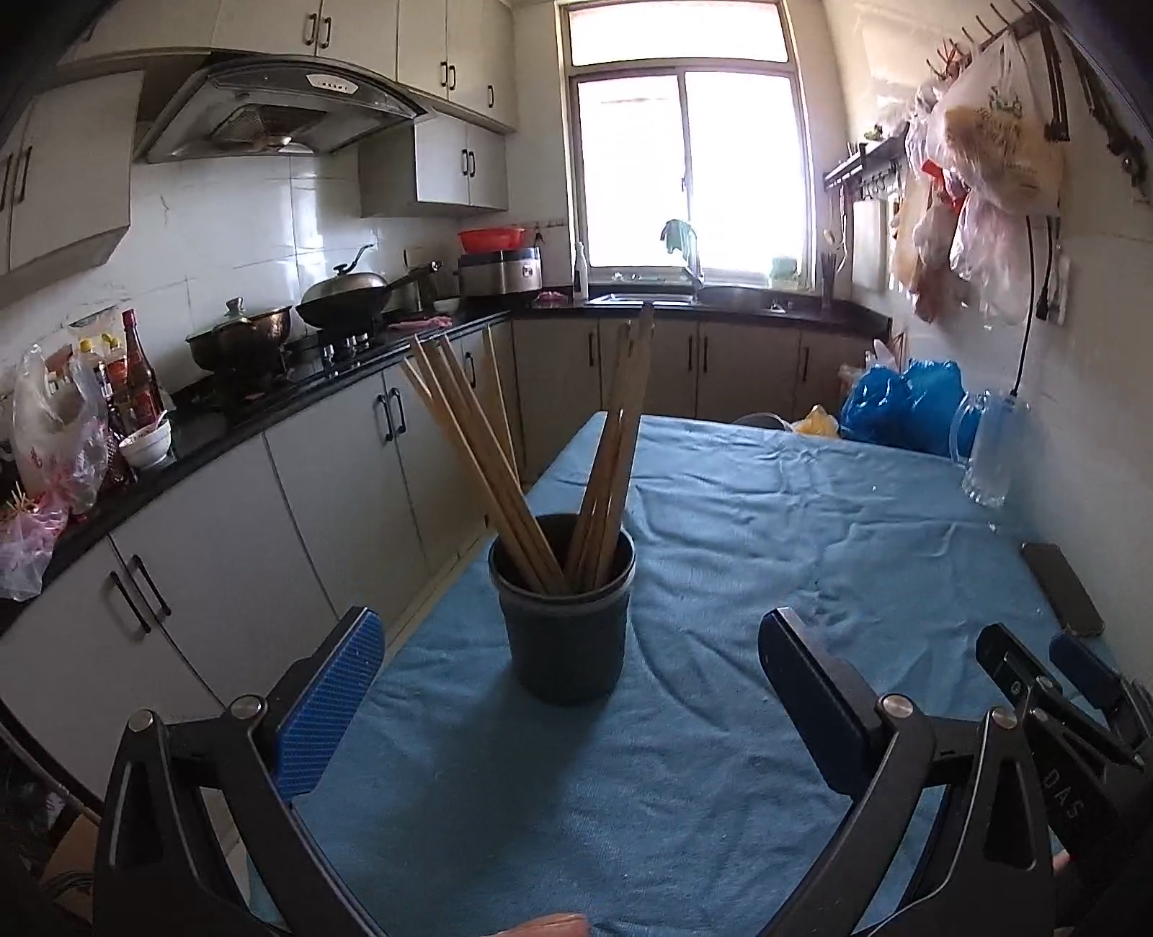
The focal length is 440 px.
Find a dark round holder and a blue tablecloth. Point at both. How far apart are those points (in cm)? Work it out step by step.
Dark round holder: at (564, 619), depth ≈ 21.6 cm
Blue tablecloth: at (720, 721), depth ≈ 23.7 cm
Offset across the image ≈ 12.6 cm
Depth offset = 23.7 - 21.6 = 2.1 cm
Total distance = √(offset across the image² + depth offset²) = √(12.6² + 2.1²) = 12.8 cm
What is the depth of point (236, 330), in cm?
74.1
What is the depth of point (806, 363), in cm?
134.7
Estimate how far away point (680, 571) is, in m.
0.368
